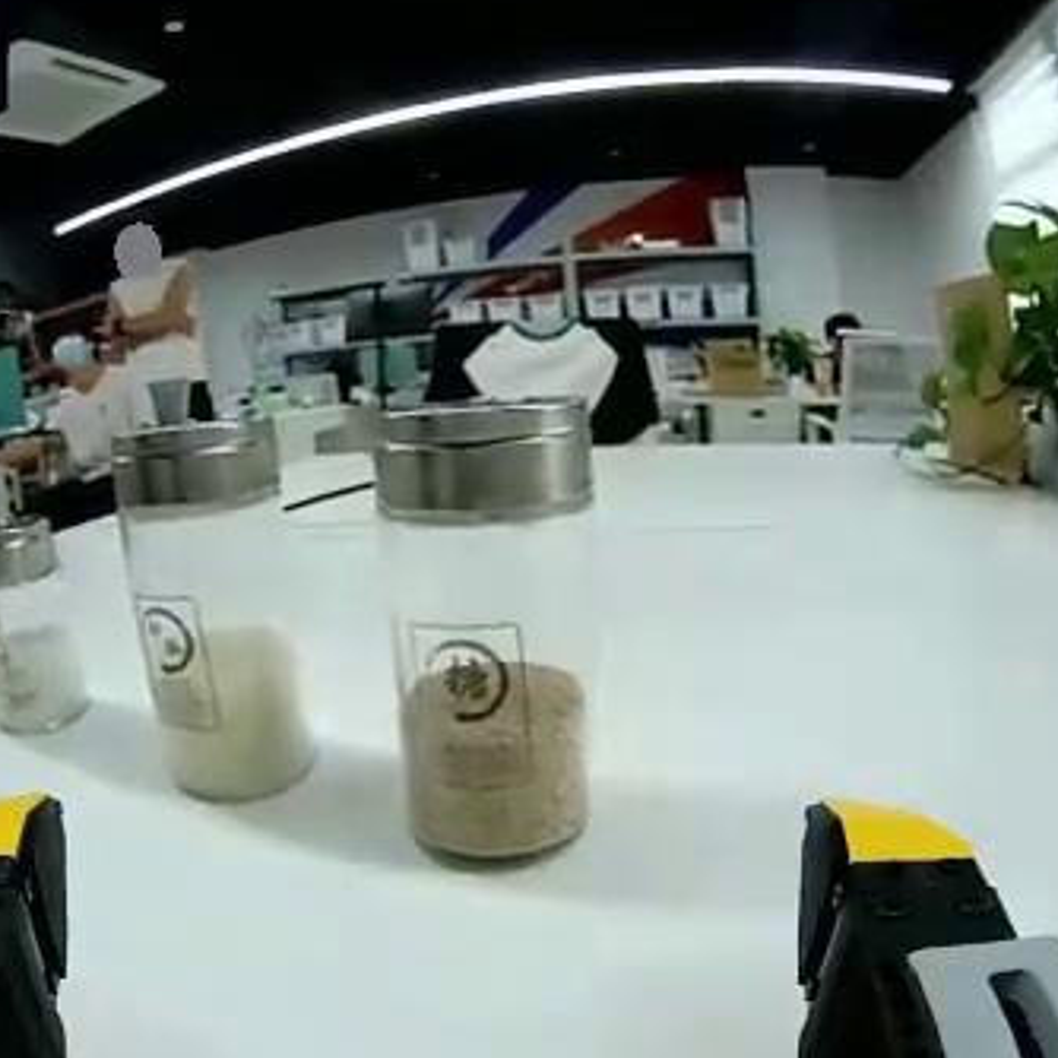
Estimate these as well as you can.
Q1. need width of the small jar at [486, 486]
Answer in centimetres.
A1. 5.0

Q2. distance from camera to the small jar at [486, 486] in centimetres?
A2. 14.0

